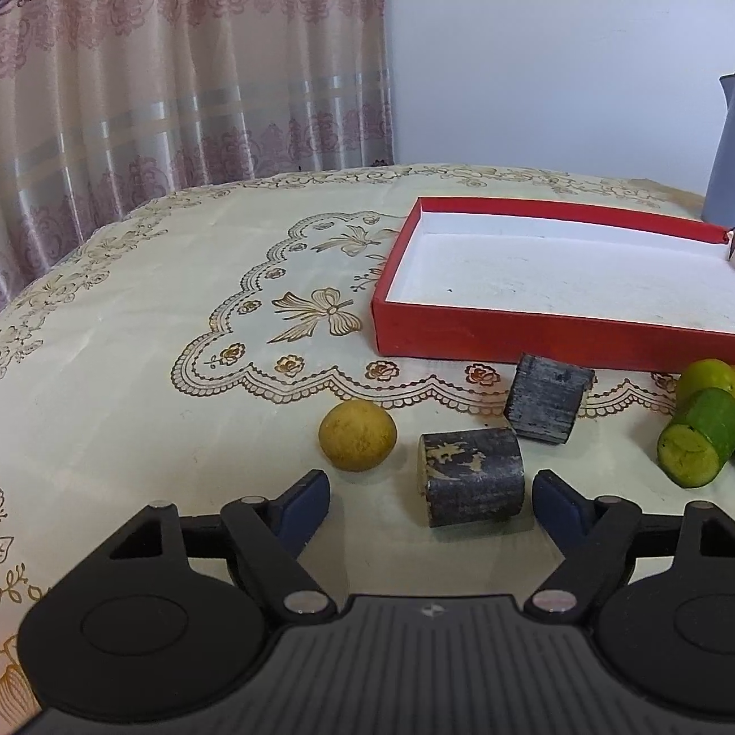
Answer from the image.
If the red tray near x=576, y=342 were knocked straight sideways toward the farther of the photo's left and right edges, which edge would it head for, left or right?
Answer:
left
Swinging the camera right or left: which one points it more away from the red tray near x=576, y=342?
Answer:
left
